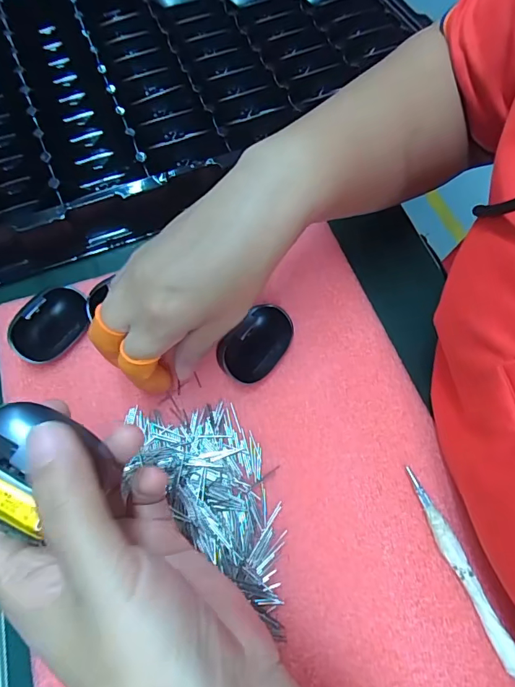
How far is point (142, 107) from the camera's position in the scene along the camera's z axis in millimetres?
397

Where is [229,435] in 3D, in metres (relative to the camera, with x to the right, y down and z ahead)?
(-0.018, 0.059, 0.286)

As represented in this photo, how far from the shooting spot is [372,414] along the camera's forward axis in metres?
0.291

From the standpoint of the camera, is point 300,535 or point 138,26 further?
point 138,26

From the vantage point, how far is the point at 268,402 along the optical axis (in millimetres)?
296

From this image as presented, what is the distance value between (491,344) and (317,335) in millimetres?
131

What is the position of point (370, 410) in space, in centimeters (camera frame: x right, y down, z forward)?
(7.4, 4.4, 29.2)

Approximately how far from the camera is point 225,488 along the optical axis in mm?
270

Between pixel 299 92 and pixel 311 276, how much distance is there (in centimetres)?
19.1

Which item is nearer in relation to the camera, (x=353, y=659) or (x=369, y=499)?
(x=353, y=659)

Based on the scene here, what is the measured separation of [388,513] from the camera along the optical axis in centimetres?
26.5

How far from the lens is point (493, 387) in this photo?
0.655 ft

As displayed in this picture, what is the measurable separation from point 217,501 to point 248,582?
4.7cm

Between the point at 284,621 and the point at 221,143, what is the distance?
350mm

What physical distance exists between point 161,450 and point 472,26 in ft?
1.023

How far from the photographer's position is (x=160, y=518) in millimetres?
205

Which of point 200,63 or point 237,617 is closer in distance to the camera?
point 237,617

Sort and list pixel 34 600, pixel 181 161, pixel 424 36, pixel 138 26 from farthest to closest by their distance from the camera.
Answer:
pixel 138 26
pixel 181 161
pixel 424 36
pixel 34 600

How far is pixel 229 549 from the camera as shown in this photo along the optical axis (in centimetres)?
25.5

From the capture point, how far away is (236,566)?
25.0 cm

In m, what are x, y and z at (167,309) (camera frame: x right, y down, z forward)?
(-0.047, -0.018, 0.230)

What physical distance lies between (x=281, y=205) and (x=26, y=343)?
0.645 feet

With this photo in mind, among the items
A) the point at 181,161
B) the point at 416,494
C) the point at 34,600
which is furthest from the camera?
the point at 181,161
